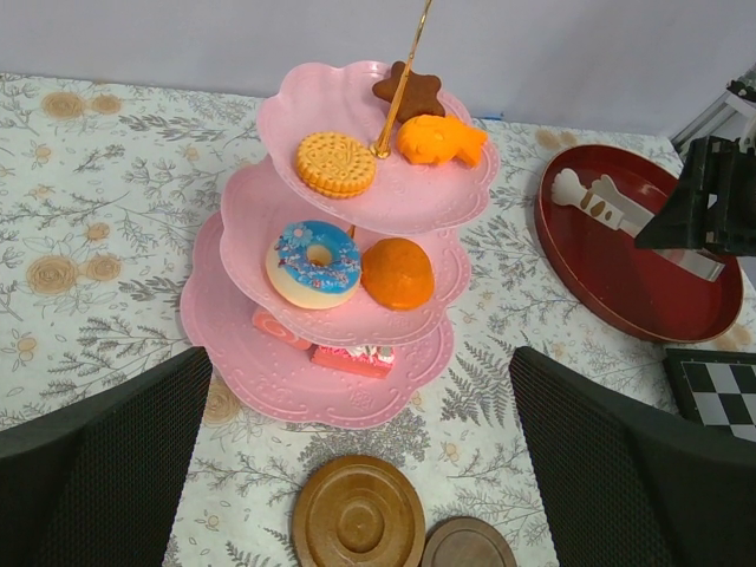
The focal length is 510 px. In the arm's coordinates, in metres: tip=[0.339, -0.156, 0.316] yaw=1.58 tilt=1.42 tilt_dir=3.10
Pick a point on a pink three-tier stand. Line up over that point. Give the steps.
Pink three-tier stand: pixel (258, 366)
Spot straight below the gripper: (255, 501)
Offset right in the picture ≈ -0.012 m
Offset up in the picture ≈ 0.107 m
Picture right, in the arm's axes = (cos(yaw), sin(yaw)) = (cos(1.58), sin(1.58)) = (-0.009, 1.000)
Picture up, in the arm's axes = (-sin(yaw), cos(yaw)) = (-1.000, -0.009)
Move = offset right · picture right + offset up · picture up = -0.012 · (-0.009, 1.000) + 0.107 · (-1.000, -0.009) = (-0.107, -0.013) m
Goal = tip + move = (0.339, -0.156) + (-0.107, -0.013) = (0.232, -0.169) m
Length of the move = √((-0.107)² + (-0.013)²) = 0.108 m
Lined up before the move (within 0.02 m)? 0.108 ≥ 0.02, so no
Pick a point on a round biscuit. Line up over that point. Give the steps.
Round biscuit: pixel (336, 163)
Spot straight below the gripper: (255, 501)
Offset right in the picture ≈ 0.005 m
Offset up in the picture ≈ 0.155 m
Picture right, in the arm's axes = (cos(yaw), sin(yaw)) = (cos(1.58), sin(1.58)) = (-0.009, 1.000)
Picture up, in the arm's axes = (-sin(yaw), cos(yaw)) = (-1.000, -0.009)
Move = offset right · picture right + offset up · picture up = 0.005 · (-0.009, 1.000) + 0.155 · (-1.000, -0.009) = (-0.155, 0.004) m
Goal = tip + move = (0.339, -0.156) + (-0.155, 0.004) = (0.184, -0.152) m
Length of the move = √((-0.155)² + 0.004²) = 0.155 m
Lined up before the move (within 0.02 m)? 0.155 ≥ 0.02, so no
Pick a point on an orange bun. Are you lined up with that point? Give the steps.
Orange bun: pixel (398, 272)
Spot straight below the gripper: (255, 501)
Offset right in the picture ≈ 0.076 m
Offset up in the picture ≈ 0.147 m
Picture right, in the arm's axes = (cos(yaw), sin(yaw)) = (cos(1.58), sin(1.58)) = (-0.009, 1.000)
Picture up, in the arm's axes = (-sin(yaw), cos(yaw)) = (-1.000, -0.009)
Move = offset right · picture right + offset up · picture up = 0.076 · (-0.009, 1.000) + 0.147 · (-1.000, -0.009) = (-0.148, 0.075) m
Goal = tip + move = (0.339, -0.156) + (-0.148, 0.075) = (0.191, -0.081) m
Length of the move = √((-0.148)² + 0.075²) = 0.166 m
Lined up (within 0.02 m)? 0.166 ≥ 0.02, so no
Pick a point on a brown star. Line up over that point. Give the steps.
Brown star: pixel (412, 93)
Spot straight below the gripper: (255, 501)
Offset right in the picture ≈ 0.054 m
Offset up in the picture ≈ 0.227 m
Picture right, in the arm's axes = (cos(yaw), sin(yaw)) = (cos(1.58), sin(1.58)) = (-0.009, 1.000)
Picture up, in the arm's axes = (-sin(yaw), cos(yaw)) = (-1.000, -0.009)
Move = offset right · picture right + offset up · picture up = 0.054 · (-0.009, 1.000) + 0.227 · (-1.000, -0.009) = (-0.227, 0.052) m
Goal = tip + move = (0.339, -0.156) + (-0.227, 0.052) = (0.112, -0.104) m
Length of the move = √((-0.227)² + 0.052²) = 0.233 m
Lined up before the move (within 0.02 m)? 0.233 ≥ 0.02, so no
